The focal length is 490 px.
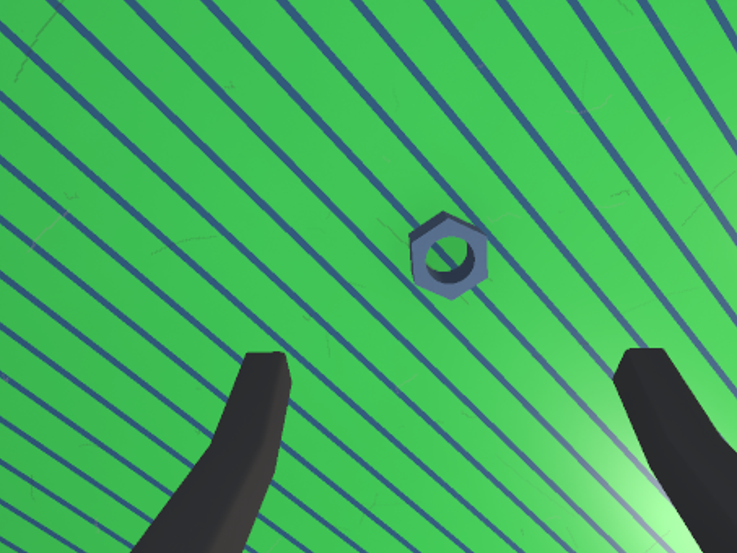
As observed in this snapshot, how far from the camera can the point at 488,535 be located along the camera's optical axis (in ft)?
0.726

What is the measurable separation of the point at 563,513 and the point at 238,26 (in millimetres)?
235

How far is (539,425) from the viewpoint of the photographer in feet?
0.663

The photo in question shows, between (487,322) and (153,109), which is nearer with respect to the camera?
(153,109)

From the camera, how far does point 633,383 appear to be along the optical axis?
4.45 inches

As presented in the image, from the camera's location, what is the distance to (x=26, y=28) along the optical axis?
0.155 metres

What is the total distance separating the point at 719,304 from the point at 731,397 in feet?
0.149

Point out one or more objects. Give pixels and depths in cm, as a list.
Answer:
- nut (464, 270): 17.2 cm

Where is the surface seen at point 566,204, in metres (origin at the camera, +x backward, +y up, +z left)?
(-0.171, 0.026, -0.072)

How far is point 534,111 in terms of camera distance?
161 mm

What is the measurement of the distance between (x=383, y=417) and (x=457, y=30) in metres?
0.146

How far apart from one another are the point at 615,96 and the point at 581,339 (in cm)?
9.1

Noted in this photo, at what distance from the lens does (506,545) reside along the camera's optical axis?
22.3cm

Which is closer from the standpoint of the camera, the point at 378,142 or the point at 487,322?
the point at 378,142

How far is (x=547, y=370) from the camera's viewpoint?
193 mm

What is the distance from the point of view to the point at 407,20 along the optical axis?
15.3 cm

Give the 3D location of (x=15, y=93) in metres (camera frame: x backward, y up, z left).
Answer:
(-0.162, 0.058, 0.111)
